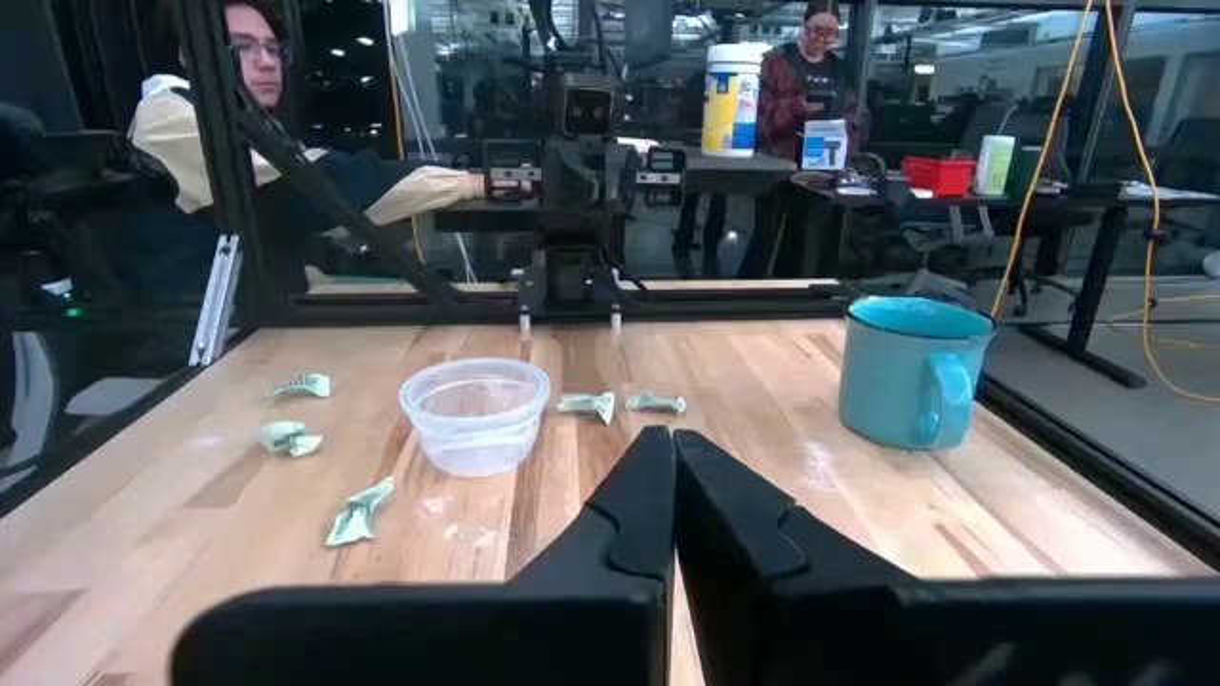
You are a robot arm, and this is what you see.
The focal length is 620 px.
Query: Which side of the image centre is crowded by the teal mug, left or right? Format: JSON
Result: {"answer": "right"}
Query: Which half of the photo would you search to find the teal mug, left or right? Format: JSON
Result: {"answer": "right"}
